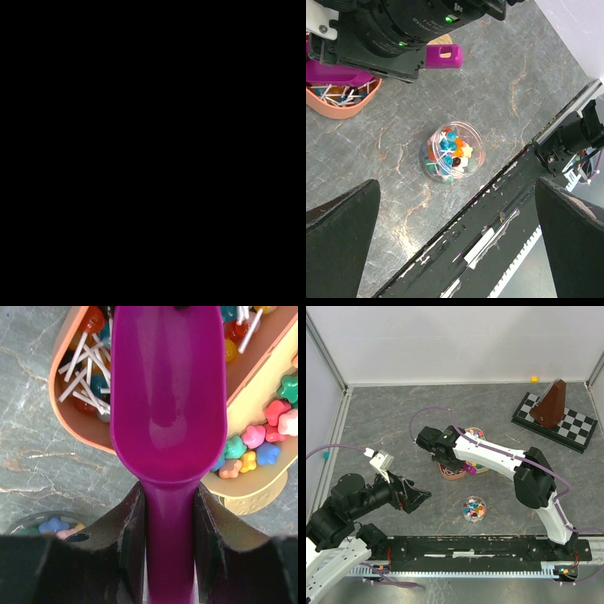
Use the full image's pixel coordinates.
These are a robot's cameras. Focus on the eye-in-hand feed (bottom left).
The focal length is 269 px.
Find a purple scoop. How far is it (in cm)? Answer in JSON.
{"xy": [167, 399], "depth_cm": 15.2}
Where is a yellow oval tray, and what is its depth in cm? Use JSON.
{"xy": [259, 486], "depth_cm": 24.9}
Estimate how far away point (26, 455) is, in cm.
19.7
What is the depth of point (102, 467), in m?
0.227
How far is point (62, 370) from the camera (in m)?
0.145
